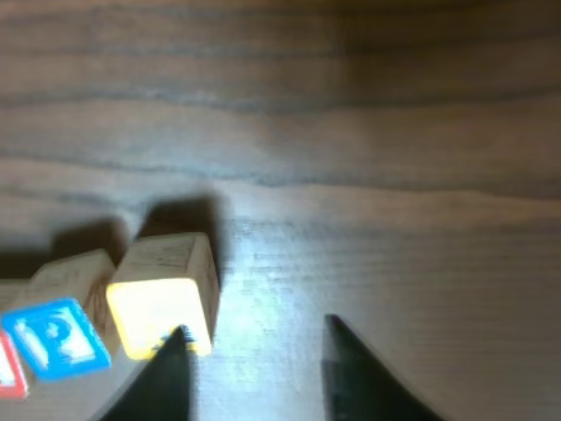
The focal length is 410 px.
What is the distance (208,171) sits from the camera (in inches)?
5.60

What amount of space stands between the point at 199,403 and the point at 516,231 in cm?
15.2

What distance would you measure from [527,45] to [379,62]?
4.4cm

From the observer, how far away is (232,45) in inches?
4.93

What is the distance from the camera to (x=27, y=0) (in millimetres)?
117

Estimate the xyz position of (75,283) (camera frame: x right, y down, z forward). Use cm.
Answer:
(-7.3, 2.6, 14.0)

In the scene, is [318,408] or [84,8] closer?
[84,8]

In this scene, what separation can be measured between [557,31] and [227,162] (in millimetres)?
108

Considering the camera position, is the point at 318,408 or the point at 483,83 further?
the point at 318,408

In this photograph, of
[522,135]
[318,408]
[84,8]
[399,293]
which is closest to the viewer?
[84,8]

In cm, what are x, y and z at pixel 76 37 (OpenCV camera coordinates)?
(-6.4, -5.4, 12.2)

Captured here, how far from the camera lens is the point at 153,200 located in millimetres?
146

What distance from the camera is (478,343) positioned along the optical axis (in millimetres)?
177

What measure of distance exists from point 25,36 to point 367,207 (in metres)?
0.13

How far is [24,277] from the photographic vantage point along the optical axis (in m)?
0.16

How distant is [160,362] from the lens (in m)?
0.07

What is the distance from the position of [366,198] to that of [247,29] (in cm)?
6.9

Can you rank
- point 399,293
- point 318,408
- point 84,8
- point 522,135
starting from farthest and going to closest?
point 318,408 > point 399,293 > point 522,135 > point 84,8

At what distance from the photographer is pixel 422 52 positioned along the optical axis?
128 mm

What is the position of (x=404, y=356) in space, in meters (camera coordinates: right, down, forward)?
(0.052, 0.062, 0.179)

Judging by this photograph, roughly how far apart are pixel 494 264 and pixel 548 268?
0.02 metres

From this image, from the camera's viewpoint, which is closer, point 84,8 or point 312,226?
point 84,8

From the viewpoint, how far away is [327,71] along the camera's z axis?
0.13m
